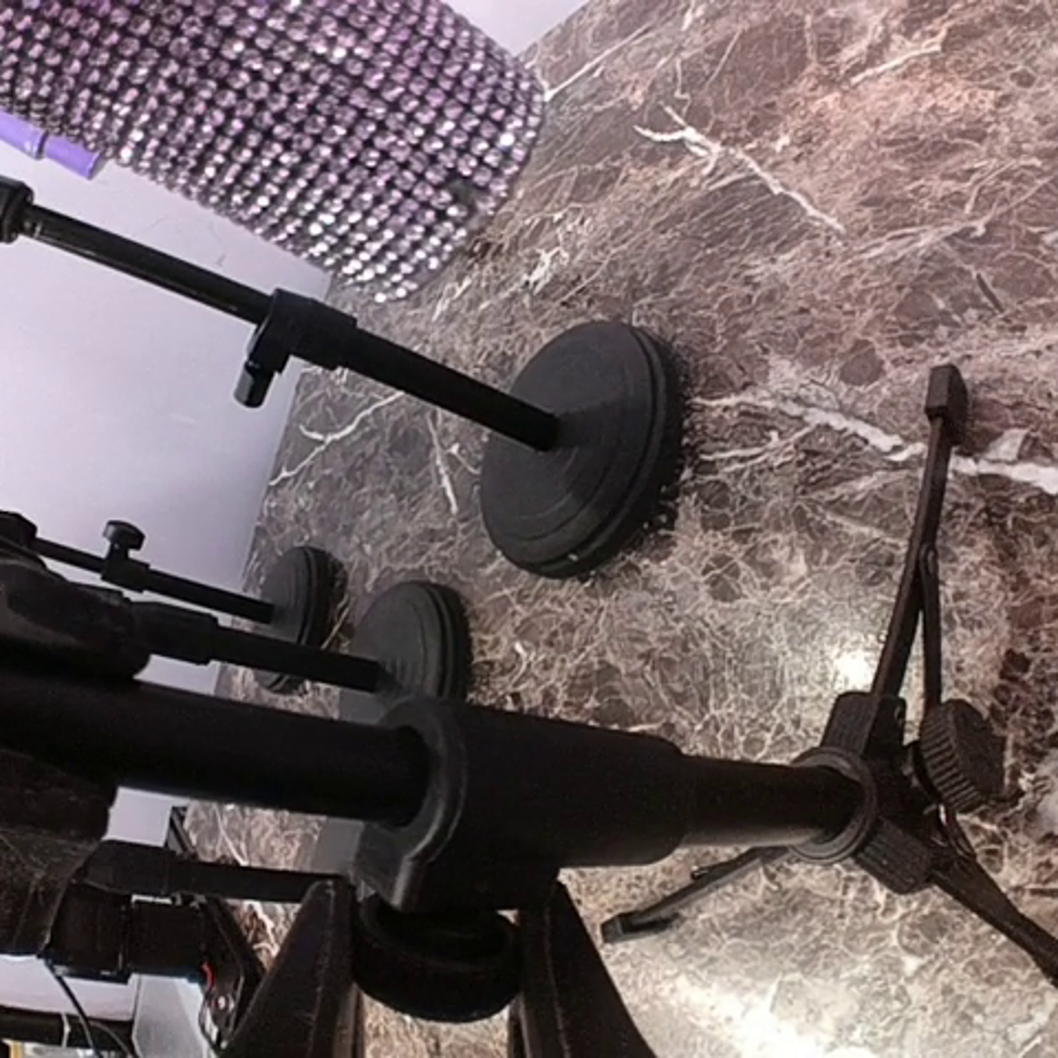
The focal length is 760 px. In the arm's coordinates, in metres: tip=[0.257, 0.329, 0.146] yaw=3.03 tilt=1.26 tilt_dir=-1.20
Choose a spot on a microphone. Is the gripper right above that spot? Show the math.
Microphone: at (358, 131)
Spot straight below the gripper: (436, 913)
Gap right in the picture ≈ 0.052 m (measured parallel to the ground, though from here the point appears left of the landing spot)
Gap up in the picture ≈ 0.066 m
Picture right, in the arm's axes = (cos(yaw), sin(yaw)) = (cos(3.03), sin(3.03)) = (-0.994, 0.111)
Picture up, in the arm's axes = (-sin(yaw), cos(yaw)) = (-0.111, -0.994)
Move = gap right × picture right + gap up × picture up = 0.052 × (-0.994, 0.111) + 0.066 × (-0.111, -0.994) = (-0.059, -0.060) m
Goal = tip + move = (0.257, 0.329) + (-0.059, -0.060) = (0.198, 0.269) m
Distance to move = √((-0.059)² + (-0.060)²) = 0.084 m
Lined up (within 0.02 m)? 0.084 ≥ 0.02, so no
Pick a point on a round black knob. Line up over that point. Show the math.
Round black knob: at (962, 748)
Spot straight below the gripper: (436, 913)
Gap right in the picture ≈ 0.048 m
Gap up in the picture ≈ 0.018 m
Picture right, in the arm's axes = (cos(yaw), sin(yaw)) = (cos(3.03), sin(3.03)) = (-0.994, 0.111)
Picture up, in the arm's axes = (-sin(yaw), cos(yaw)) = (-0.111, -0.994)
Move = gap right × picture right + gap up × picture up = 0.048 × (-0.994, 0.111) + 0.018 × (-0.111, -0.994) = (-0.050, -0.013) m
Goal = tip + move = (0.257, 0.329) + (-0.050, -0.013) = (0.207, 0.316) m
Distance to move = √((-0.050)² + (-0.013)²) = 0.052 m
Lined up before the move (within 0.02 m)? 0.052 ≥ 0.02, so no
